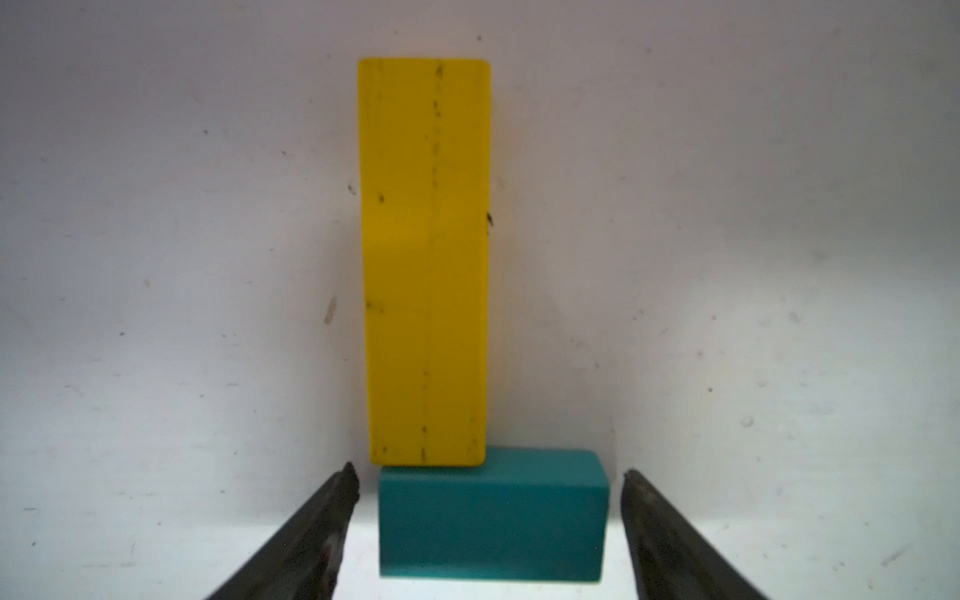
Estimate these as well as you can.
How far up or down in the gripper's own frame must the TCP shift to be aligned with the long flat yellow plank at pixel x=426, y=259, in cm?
6.0 up
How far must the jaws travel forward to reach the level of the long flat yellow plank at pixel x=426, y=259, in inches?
0.4
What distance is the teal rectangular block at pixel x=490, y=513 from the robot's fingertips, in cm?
0.9
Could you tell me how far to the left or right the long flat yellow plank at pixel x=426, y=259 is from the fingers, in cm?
1.3 to the left
